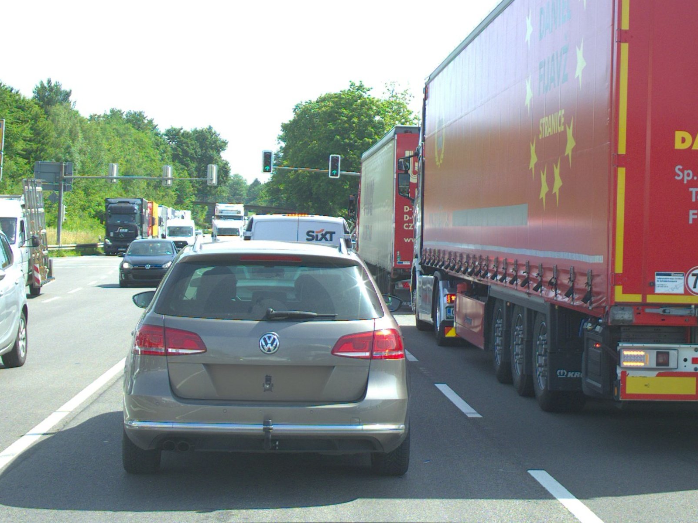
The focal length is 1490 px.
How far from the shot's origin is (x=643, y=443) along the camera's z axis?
10777 mm

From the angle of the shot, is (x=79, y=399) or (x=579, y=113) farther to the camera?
(x=79, y=399)

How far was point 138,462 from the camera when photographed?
9121 mm

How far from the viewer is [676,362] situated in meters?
10.4

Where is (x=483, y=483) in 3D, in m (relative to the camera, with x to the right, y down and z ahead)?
(0.83, 1.36, 9.25)

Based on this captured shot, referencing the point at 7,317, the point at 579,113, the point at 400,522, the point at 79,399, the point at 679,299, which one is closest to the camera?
the point at 400,522

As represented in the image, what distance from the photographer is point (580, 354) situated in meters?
12.6

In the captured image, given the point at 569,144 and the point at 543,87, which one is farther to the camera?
the point at 543,87

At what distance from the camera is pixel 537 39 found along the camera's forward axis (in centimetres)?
1397

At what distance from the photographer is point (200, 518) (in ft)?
26.2

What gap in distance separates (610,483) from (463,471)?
93cm

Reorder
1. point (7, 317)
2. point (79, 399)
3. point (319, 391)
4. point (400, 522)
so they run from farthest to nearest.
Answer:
point (7, 317) > point (79, 399) > point (319, 391) > point (400, 522)

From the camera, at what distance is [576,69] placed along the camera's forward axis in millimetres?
12009

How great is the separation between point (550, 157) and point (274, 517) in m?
6.04

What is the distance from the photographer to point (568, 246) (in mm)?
12008

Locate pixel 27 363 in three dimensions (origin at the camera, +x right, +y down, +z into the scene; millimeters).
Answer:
(-3745, 1185, 17385)

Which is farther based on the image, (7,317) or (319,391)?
(7,317)

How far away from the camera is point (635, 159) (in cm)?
1009

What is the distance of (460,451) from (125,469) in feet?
8.87

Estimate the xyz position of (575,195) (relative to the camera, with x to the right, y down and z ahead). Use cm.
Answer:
(180, -52, 1192)

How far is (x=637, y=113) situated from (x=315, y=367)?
311 cm

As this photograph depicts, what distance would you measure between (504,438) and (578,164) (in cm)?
220

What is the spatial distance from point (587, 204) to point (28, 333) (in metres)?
7.38
